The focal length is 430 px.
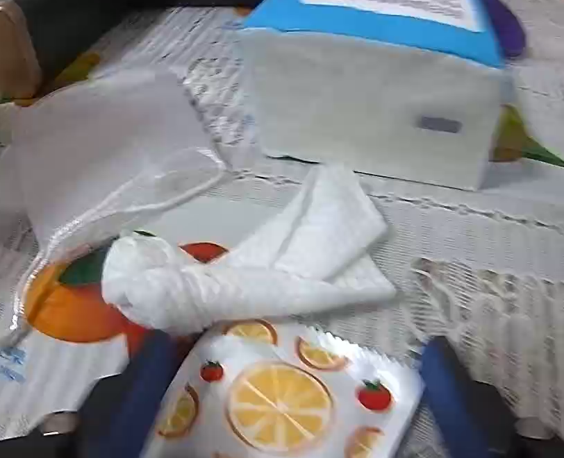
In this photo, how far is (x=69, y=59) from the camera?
0.240 m

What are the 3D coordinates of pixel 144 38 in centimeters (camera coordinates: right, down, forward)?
(-9.3, -12.8, 25.8)

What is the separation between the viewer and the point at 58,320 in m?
0.125

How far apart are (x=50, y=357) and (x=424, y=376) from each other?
0.370 feet

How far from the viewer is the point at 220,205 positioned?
0.155 meters

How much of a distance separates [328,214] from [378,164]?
0.030m

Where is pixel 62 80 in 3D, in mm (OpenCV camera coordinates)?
(-136, -91, 229)

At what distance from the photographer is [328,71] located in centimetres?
13.3

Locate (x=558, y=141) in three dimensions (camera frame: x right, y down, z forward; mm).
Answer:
(140, -44, 181)

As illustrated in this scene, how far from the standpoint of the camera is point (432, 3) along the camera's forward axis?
5.46 inches

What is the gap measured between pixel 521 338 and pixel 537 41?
0.260m

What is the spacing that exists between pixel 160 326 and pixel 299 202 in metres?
0.064

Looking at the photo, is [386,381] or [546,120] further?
[546,120]

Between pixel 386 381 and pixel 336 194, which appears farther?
pixel 336 194

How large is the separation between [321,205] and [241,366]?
0.062 metres

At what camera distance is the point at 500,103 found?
0.122 m

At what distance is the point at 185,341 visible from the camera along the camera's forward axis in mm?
121

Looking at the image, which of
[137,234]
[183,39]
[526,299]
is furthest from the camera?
[183,39]

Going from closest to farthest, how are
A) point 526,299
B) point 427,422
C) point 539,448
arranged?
point 539,448
point 427,422
point 526,299

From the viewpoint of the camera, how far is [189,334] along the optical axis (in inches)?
4.75

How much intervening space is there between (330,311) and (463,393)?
5.1cm

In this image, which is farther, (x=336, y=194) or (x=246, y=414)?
(x=336, y=194)

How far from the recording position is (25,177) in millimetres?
170
